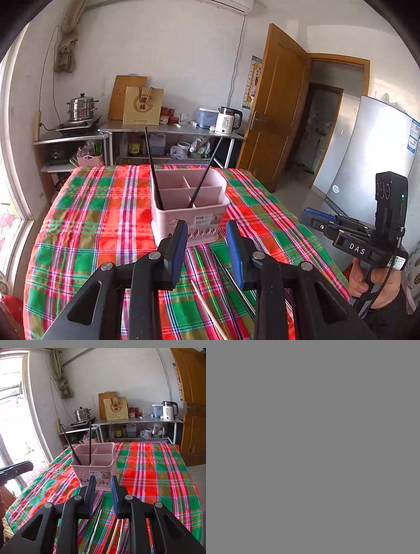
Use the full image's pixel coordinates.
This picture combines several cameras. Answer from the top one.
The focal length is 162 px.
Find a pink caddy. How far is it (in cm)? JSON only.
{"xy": [189, 211], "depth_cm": 28.3}
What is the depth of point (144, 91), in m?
1.040
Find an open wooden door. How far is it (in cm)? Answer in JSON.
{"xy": [275, 105], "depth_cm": 134.6}
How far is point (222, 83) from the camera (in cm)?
147.3
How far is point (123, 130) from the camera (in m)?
0.986
